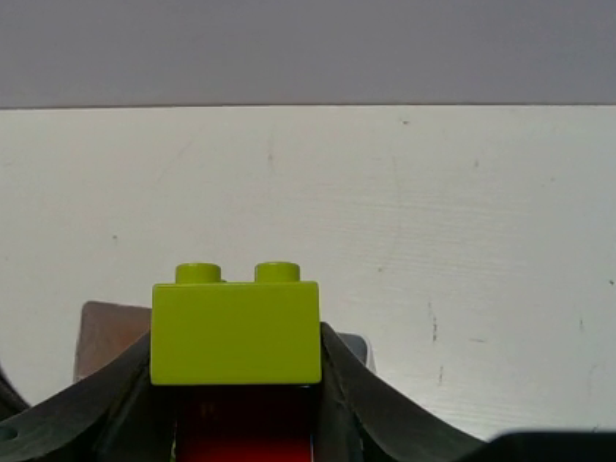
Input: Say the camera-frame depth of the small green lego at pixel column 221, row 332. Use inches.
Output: Approximately 4.2 inches.
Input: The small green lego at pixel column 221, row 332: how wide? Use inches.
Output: Approximately 0.7 inches.
